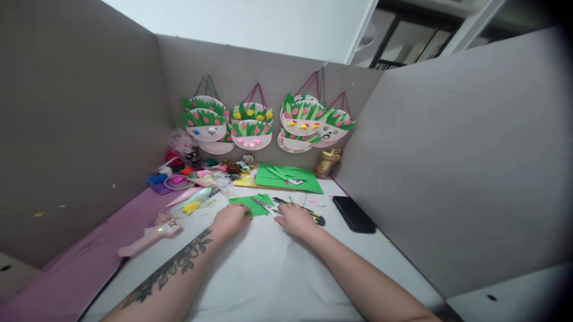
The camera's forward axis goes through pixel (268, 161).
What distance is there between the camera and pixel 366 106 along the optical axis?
0.571 m

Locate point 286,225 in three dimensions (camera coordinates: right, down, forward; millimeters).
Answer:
(47, 222, 366)

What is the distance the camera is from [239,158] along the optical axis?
700mm

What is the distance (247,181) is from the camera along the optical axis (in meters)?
0.586

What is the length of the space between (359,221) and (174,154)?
762mm

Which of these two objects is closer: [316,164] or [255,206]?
[255,206]

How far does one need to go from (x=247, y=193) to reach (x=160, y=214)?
26.3cm

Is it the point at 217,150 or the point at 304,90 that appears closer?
the point at 304,90

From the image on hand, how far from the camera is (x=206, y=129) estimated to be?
57.2cm

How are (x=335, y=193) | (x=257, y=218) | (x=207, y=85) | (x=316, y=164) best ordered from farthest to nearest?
(x=316, y=164)
(x=335, y=193)
(x=207, y=85)
(x=257, y=218)

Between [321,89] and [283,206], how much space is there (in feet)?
1.791

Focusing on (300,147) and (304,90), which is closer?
(304,90)

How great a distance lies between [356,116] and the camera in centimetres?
60.0

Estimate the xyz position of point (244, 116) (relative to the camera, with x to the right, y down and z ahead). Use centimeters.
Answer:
(-9.9, -24.3, 57.6)

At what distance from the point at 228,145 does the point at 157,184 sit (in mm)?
332

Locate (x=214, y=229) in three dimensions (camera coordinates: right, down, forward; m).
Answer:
(-0.116, 0.198, 0.307)

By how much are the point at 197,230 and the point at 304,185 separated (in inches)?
17.03

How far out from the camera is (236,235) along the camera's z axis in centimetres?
33.5

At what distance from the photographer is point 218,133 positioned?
58.0cm

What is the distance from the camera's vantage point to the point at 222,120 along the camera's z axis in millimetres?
553

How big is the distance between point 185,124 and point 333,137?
2.083ft

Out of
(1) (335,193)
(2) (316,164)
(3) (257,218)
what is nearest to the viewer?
(3) (257,218)

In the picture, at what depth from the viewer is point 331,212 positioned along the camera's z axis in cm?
49.8
